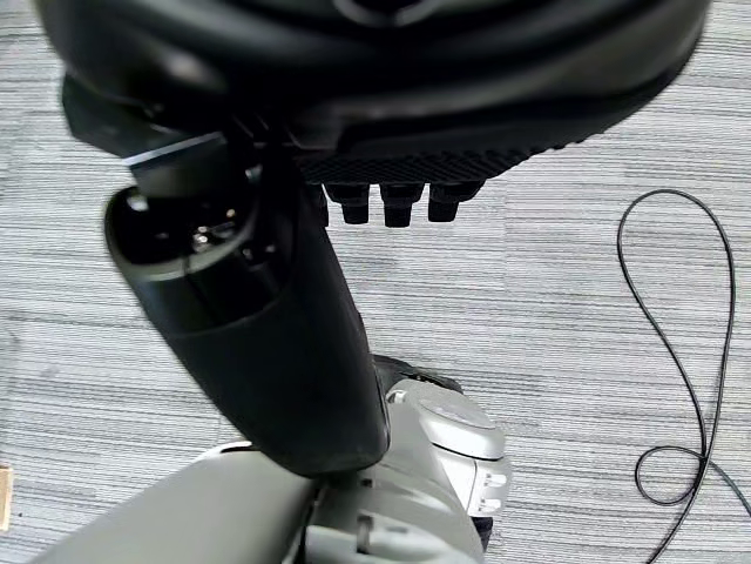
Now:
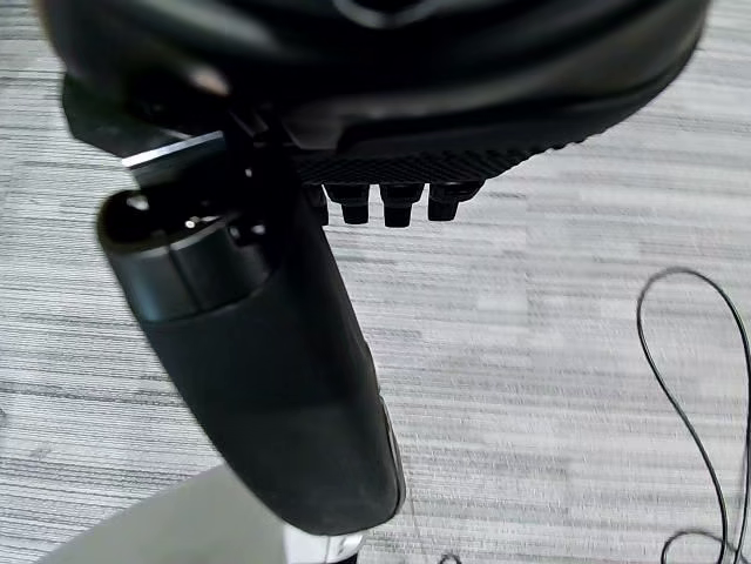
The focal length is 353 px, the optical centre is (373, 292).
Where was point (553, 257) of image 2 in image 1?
[530, 182]
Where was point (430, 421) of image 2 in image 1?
[404, 342]
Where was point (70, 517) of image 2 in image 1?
[77, 429]
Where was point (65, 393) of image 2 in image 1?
[70, 319]
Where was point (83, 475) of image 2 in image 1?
[88, 392]
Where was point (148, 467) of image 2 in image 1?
[145, 384]
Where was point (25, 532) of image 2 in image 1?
[37, 443]
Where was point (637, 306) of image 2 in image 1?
[618, 228]
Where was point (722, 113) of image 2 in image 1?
[713, 29]
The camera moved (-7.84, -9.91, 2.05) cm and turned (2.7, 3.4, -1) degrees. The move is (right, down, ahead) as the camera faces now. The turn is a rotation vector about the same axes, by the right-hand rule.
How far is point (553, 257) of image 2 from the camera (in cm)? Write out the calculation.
In image 1: (530, 182)
Lens distortion: small
Corrected for the turn = (530, 182) rotated by (-2.7, -3.4, 1) degrees = (505, 205)
Parallax in y = 205 - 257 = -52 px
Pixels from centre = 205 - 292 = -87 px
Depth = (focal length · move down - pixels from centre · move ahead) / parallax = (353 · (-9.91) - (-87) · 2.05) / (-52) = (-3498.23 - (-178.35)) / (-52) = -3319.88 / (-52) = 63.8 cm
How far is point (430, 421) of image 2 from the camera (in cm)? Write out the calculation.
In image 1: (404, 342)
Lens distortion: small
Corrected for the turn = (404, 342) rotated by (-2.7, -3.4, 1) degrees = (382, 359)
Parallax in y = 359 - 421 = -62 px
Pixels from centre = 359 - 292 = 67 px
Depth = (focal length · move down - pixels from centre · move ahead) / parallax = (353 · (-9.91) - 67 · 2.05) / (-62) = (-3498.23 - 137.35) / (-62) = -3635.58 / (-62) = 58.6 cm
